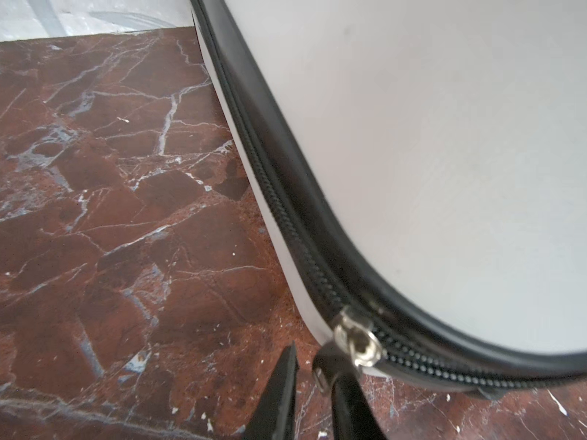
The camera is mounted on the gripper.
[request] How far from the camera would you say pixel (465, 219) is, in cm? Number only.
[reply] 4.6
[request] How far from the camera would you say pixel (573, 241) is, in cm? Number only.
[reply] 4.1
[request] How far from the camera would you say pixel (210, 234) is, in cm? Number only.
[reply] 19.3
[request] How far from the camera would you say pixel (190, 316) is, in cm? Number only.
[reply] 16.3
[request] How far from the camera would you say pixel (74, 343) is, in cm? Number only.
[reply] 15.3
